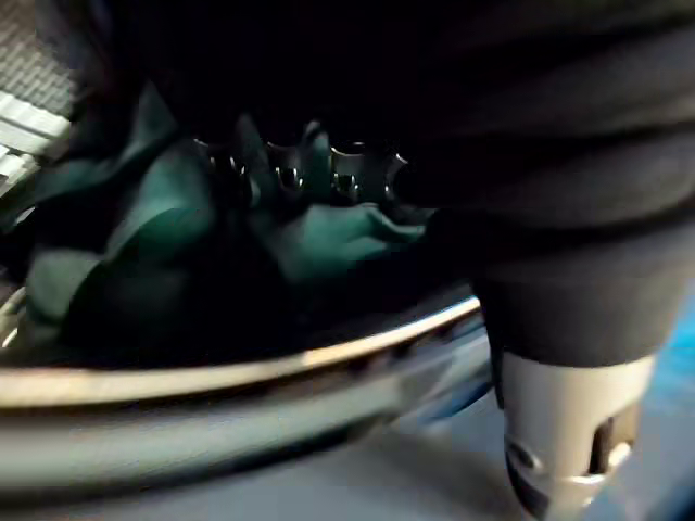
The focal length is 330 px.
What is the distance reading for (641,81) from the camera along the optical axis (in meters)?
0.05

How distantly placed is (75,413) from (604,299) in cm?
11.7

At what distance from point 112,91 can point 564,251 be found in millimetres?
127

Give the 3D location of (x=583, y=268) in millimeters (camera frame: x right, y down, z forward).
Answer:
(48, -1, 70)

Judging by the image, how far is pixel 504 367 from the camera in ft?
0.29

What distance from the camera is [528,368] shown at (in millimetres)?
83

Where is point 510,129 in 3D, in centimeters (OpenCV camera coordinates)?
(3.0, -2.7, 6.3)

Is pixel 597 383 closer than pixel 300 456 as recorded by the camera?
Yes

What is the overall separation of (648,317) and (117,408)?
0.12 metres

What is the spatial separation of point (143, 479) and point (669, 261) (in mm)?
128

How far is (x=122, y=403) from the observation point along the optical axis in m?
0.08

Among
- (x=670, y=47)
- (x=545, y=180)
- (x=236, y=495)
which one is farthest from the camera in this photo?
(x=236, y=495)

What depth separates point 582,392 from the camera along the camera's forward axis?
0.07 m

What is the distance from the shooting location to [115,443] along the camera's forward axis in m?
0.08

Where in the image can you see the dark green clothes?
(163, 228)

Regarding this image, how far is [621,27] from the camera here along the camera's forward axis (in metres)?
0.04

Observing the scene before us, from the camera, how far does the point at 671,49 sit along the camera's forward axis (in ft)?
0.14

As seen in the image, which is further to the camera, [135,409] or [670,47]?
[135,409]
